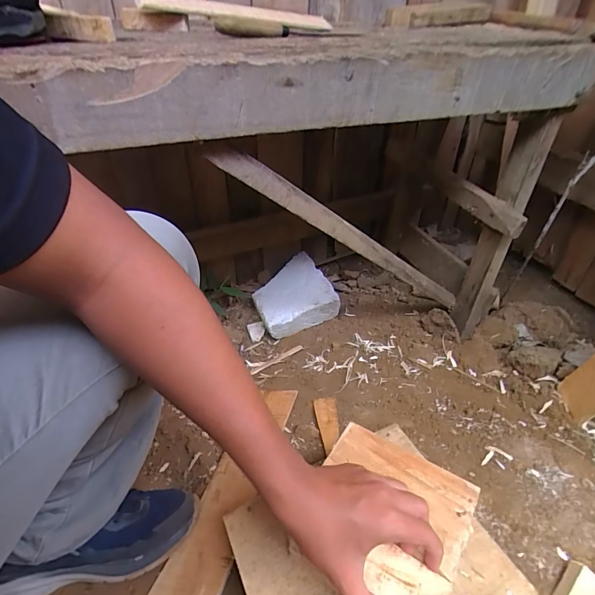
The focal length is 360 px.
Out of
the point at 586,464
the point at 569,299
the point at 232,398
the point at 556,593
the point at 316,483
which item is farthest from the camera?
the point at 569,299

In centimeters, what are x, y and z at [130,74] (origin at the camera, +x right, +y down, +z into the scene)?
(-16.1, -21.4, 34.8)

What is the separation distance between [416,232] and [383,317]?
0.262 metres

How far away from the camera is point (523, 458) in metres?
0.571

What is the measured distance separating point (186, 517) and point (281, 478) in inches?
12.41

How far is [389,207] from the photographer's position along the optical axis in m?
1.025

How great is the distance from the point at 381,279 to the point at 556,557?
740mm

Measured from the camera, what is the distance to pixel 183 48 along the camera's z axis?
1.229 ft

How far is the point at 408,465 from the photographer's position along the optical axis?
409 millimetres

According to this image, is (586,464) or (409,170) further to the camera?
(409,170)

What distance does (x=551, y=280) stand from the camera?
1023mm

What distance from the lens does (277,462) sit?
30.5 cm

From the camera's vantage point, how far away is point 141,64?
345mm

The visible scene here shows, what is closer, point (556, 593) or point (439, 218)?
point (556, 593)

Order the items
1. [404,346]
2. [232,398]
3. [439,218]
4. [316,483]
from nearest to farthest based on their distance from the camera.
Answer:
1. [232,398]
2. [316,483]
3. [404,346]
4. [439,218]

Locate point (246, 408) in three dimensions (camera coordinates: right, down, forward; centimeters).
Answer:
(-4.2, 9.0, 29.6)

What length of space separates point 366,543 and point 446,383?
53.4cm

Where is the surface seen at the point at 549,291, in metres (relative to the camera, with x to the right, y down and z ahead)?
(0.721, -0.018, 1.039)

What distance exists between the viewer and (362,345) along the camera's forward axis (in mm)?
861

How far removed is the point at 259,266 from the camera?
1.073m

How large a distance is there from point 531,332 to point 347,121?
72.7 centimetres

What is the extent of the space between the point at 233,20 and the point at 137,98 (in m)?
0.167

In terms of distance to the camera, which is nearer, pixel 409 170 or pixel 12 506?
pixel 12 506
